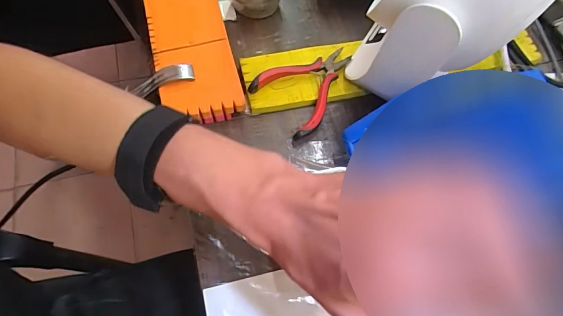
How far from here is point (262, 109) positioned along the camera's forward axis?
38.0 centimetres

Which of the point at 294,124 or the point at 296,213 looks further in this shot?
the point at 294,124

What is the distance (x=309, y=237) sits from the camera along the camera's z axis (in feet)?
0.61

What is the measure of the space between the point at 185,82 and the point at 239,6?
140 millimetres

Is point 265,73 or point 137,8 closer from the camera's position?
point 265,73

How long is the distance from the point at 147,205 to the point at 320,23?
0.32m

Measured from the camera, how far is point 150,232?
1009 millimetres

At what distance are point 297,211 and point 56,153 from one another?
16.5 cm

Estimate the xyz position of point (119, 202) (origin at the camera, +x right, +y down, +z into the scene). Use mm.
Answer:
(-453, 124, 1007)

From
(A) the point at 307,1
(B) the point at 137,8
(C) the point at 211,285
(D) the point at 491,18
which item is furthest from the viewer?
(B) the point at 137,8

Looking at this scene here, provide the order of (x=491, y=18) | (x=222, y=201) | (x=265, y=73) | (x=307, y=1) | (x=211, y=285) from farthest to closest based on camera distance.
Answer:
1. (x=307, y=1)
2. (x=265, y=73)
3. (x=211, y=285)
4. (x=491, y=18)
5. (x=222, y=201)

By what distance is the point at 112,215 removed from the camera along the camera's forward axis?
0.99 meters

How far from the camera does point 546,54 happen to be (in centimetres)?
43.9

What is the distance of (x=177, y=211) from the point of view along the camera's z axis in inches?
41.04

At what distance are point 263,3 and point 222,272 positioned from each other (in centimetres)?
30.1

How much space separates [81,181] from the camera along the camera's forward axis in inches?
39.95

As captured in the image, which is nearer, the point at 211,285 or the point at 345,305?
the point at 345,305

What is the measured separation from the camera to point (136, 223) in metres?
1.01

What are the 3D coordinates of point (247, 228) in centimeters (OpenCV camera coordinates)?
(-2.0, 4.0, 20.6)

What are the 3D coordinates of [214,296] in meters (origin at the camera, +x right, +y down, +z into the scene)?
(-0.057, 0.119, 0.308)

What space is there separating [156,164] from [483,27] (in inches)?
9.58

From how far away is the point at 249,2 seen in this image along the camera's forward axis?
41.1 centimetres

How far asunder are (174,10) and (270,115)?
0.554 feet
